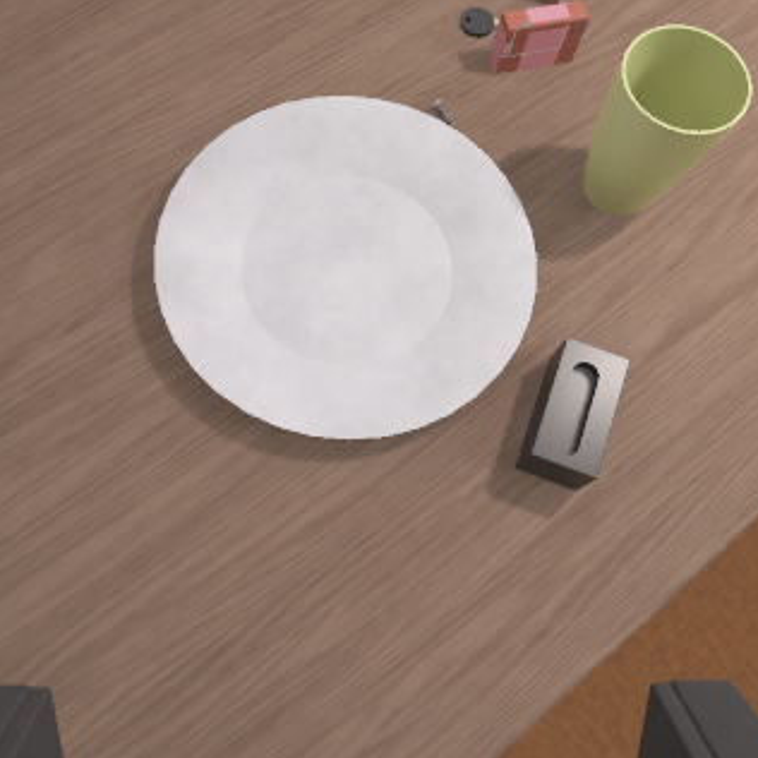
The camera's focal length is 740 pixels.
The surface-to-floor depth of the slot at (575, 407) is 0.007 m.
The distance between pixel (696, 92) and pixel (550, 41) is 0.103 m.
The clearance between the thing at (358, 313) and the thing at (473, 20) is 0.086 m.
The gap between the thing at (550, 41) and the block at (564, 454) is 0.198 m.
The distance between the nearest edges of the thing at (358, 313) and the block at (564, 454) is 0.021 m.
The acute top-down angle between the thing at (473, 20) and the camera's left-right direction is 11°.
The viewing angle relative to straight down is 20°.
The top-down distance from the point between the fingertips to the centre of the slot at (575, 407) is 0.180 m.
